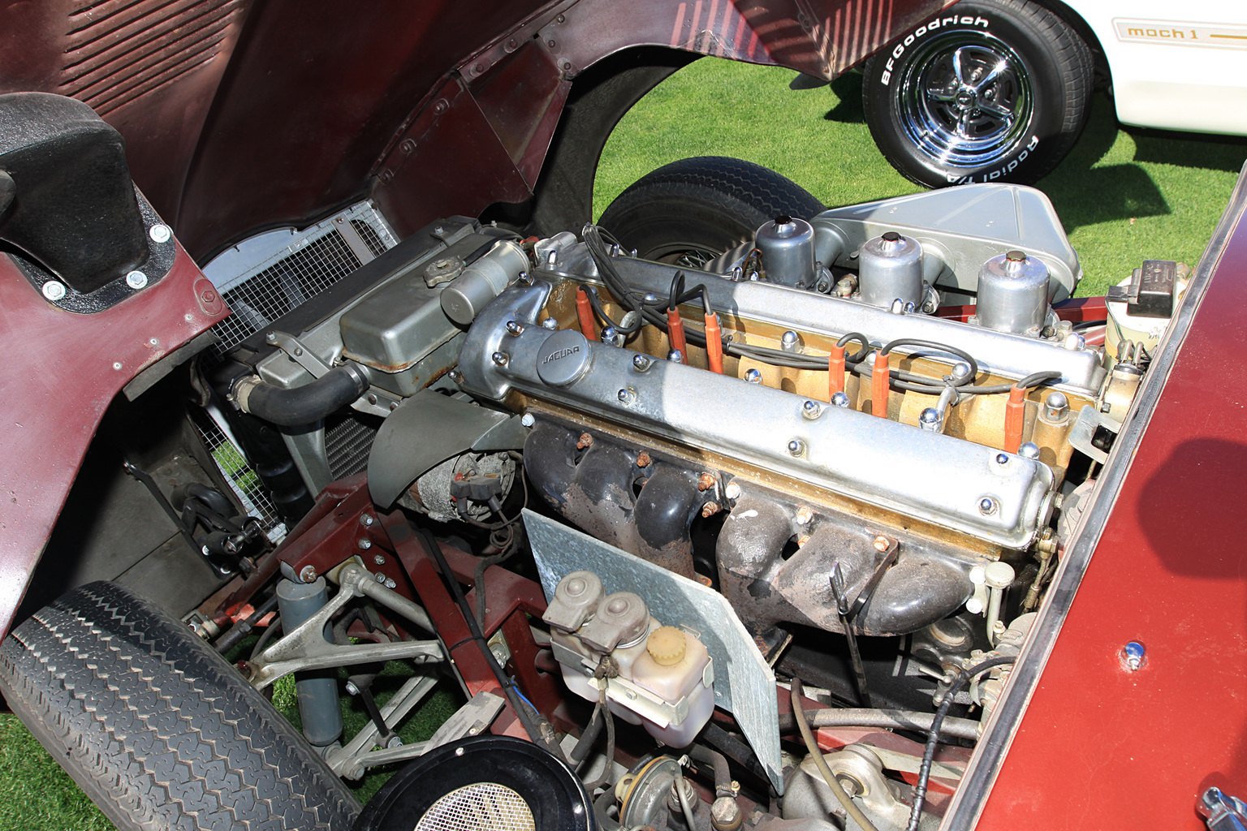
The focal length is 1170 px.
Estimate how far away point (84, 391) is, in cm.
108.7
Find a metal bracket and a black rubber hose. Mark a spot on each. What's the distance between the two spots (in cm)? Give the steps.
Metal bracket: pixel (341, 656), depth ≈ 132.8 cm
Black rubber hose: pixel (302, 396), depth ≈ 138.3 cm
Gap in the image plane ≈ 30.0 cm
Depth gap = 138.3 − 132.8 = 5.5 cm
Straight-line distance = √(gap in the image plane² + depth gap²) = √(30.0² + 5.5²) = 30.5 cm
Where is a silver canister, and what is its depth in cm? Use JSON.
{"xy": [483, 281], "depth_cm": 141.5}
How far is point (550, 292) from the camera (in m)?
1.394
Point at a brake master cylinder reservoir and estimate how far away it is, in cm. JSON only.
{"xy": [630, 659], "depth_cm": 110.8}
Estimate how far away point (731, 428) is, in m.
1.166
